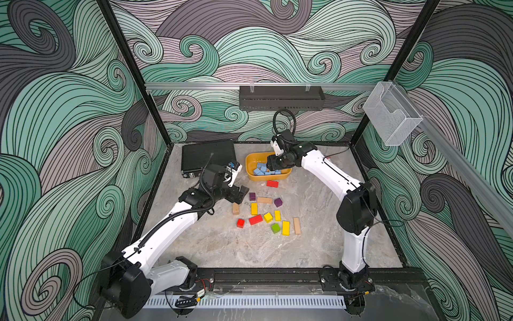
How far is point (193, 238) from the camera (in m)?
0.859
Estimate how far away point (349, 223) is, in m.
0.524
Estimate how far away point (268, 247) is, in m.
0.832
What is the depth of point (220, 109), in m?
1.103
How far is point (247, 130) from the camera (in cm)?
120.6
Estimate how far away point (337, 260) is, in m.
0.805
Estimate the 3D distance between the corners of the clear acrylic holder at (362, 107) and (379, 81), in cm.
14.4
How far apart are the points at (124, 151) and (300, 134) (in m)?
0.959
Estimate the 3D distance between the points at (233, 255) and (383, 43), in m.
1.105
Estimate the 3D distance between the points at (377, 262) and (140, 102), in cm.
130.2
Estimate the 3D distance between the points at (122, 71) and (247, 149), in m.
0.722
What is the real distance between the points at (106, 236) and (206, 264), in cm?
40.3
